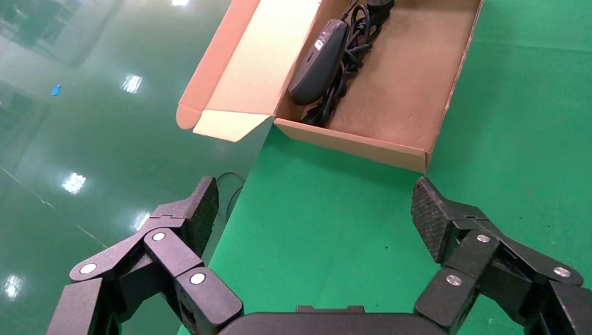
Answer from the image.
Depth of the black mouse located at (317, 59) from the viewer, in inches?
13.5in.
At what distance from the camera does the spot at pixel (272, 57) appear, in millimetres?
444mm.
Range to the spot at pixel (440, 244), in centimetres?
12.5cm.
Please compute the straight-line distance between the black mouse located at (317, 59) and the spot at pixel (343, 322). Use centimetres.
31.7cm.
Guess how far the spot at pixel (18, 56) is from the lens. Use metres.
0.760m.
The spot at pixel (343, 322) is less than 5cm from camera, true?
Nope.
